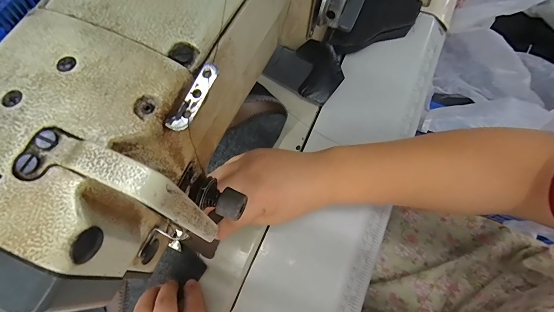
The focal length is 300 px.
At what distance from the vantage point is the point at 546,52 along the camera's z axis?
25.40 inches

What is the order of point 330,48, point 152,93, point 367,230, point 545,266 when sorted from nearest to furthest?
point 152,93 < point 367,230 < point 330,48 < point 545,266

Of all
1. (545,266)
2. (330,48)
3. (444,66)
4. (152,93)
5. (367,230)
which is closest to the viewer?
(152,93)

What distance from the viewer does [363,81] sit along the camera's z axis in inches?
15.32

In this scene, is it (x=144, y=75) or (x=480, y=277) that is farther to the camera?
(x=480, y=277)

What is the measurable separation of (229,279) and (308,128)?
0.627ft

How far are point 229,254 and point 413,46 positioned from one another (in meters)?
0.357

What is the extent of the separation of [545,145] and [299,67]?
24.9 cm

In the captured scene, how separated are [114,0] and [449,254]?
511 millimetres

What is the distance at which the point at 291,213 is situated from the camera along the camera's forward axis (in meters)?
0.277

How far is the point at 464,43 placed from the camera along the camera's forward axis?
0.559m

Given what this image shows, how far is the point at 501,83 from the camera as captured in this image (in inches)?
22.97

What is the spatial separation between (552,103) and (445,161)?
49.7 cm

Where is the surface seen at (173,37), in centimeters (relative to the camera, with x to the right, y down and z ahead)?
(-4.4, -4.9, 12.7)

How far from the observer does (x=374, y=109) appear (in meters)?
0.389

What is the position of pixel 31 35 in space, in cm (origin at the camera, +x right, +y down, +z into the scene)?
(-10.3, -5.0, 12.3)

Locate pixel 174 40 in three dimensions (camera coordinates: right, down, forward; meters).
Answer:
(-0.043, -0.048, 0.127)

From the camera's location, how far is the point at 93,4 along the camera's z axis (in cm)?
12.9

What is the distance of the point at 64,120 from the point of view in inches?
4.25

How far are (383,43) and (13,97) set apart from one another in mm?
408

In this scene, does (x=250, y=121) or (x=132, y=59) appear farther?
(x=250, y=121)

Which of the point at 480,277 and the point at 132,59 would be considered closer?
the point at 132,59

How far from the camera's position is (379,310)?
0.460 metres
